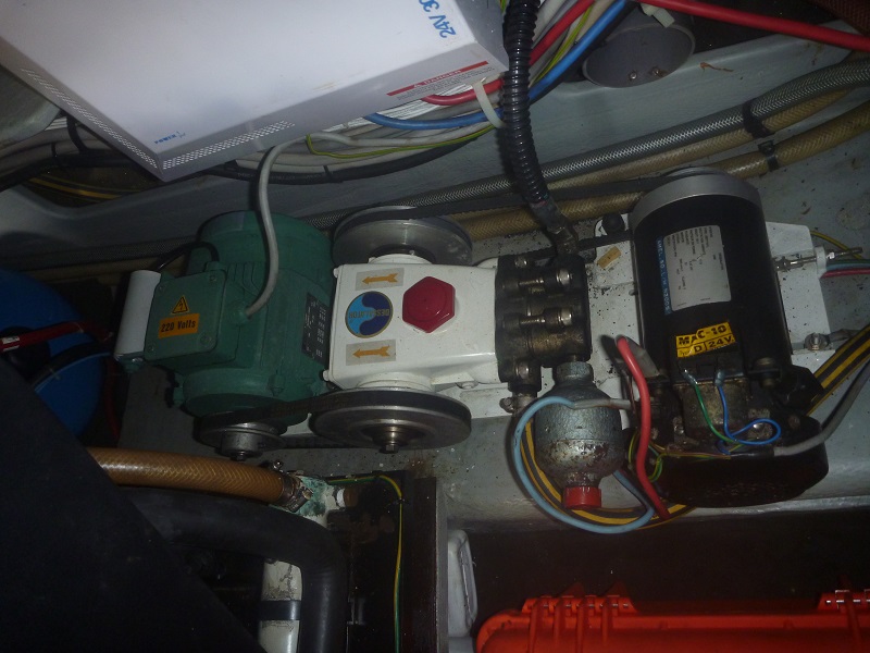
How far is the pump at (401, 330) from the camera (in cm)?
67.9
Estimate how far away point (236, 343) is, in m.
0.644
